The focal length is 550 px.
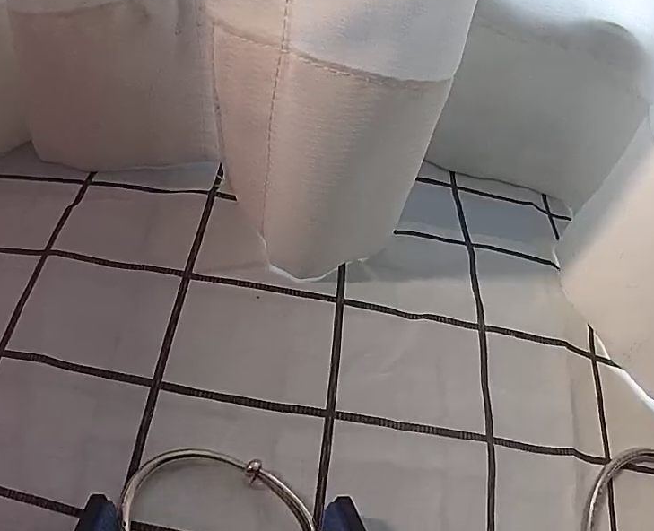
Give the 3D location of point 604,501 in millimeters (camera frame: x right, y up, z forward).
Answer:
(89, -66, 144)

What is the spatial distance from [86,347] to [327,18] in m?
0.108

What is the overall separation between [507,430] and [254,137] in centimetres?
11.2

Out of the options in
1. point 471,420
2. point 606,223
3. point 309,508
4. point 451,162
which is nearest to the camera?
point 309,508

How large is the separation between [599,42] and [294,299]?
0.159 meters

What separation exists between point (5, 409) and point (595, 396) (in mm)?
183

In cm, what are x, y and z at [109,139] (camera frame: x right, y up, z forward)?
(-7.5, 4.8, 18.5)

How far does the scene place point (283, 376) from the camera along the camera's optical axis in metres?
0.149

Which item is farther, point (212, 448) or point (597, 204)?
point (597, 204)

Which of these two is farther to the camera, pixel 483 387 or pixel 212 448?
pixel 483 387

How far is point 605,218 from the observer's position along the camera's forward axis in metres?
0.177

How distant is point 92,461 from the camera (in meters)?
0.121

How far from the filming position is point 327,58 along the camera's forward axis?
0.413 feet

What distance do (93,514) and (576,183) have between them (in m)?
0.234

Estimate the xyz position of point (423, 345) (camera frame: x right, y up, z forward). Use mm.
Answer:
(30, -24, 166)

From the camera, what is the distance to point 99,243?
169 millimetres

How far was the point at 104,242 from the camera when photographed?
170 millimetres

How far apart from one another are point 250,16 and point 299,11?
0.016 metres

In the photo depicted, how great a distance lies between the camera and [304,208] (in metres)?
0.158

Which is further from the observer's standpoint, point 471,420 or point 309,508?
point 471,420

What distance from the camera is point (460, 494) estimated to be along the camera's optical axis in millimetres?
135

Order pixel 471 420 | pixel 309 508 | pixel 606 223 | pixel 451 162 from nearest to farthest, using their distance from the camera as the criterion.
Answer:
pixel 309 508, pixel 471 420, pixel 606 223, pixel 451 162

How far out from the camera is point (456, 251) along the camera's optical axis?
19.9 cm
